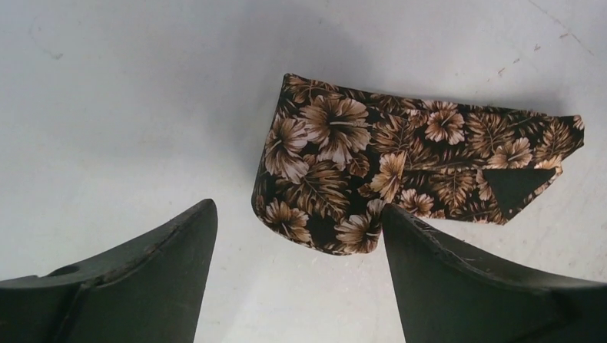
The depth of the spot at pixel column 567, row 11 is 19.9 cm.
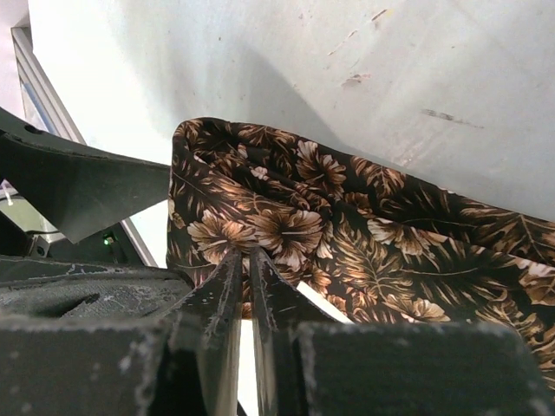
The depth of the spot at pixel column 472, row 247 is 10.7 cm.
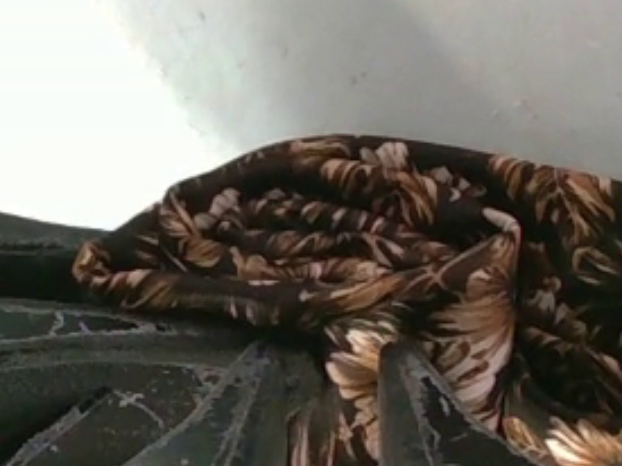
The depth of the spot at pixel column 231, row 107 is 18.9 cm.
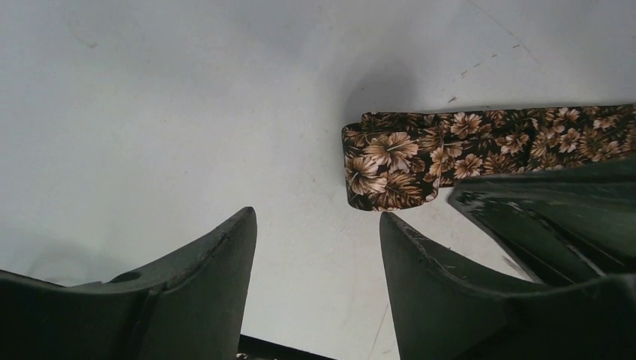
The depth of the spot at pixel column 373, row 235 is 26.4 cm.
